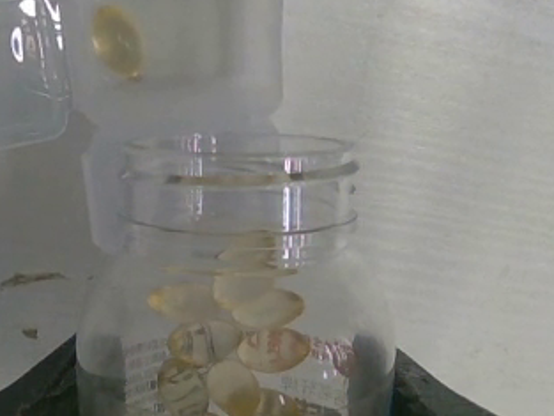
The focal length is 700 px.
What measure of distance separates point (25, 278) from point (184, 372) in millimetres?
91

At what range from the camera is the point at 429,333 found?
0.19 meters

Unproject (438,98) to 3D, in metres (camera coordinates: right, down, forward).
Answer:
(0.037, -0.025, 0.164)

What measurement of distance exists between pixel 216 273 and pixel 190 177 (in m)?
0.01

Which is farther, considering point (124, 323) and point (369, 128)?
point (369, 128)

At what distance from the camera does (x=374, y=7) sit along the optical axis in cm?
15.3

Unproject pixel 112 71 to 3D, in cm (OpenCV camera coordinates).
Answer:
(-3.6, -2.9, 15.0)

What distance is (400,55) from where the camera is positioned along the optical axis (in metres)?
0.16

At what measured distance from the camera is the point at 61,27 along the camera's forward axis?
14.4 centimetres

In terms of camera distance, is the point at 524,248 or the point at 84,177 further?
the point at 524,248

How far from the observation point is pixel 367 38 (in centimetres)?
15.6

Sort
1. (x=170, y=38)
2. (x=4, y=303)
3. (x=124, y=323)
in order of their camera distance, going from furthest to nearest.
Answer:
(x=4, y=303), (x=170, y=38), (x=124, y=323)

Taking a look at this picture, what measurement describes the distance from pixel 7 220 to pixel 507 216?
4.87 inches

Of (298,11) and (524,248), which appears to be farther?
(524,248)

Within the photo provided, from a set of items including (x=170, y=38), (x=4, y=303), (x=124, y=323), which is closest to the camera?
(x=124, y=323)

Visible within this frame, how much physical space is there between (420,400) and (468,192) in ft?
0.28

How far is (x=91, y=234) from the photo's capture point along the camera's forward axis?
166 millimetres

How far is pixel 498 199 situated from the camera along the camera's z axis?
178 millimetres

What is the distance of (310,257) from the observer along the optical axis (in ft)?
0.32

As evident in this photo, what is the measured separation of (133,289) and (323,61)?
0.08 metres

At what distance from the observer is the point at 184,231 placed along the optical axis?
94 millimetres

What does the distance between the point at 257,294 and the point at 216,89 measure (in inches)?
2.86

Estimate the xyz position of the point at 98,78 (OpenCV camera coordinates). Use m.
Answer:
(-0.039, -0.028, 0.150)
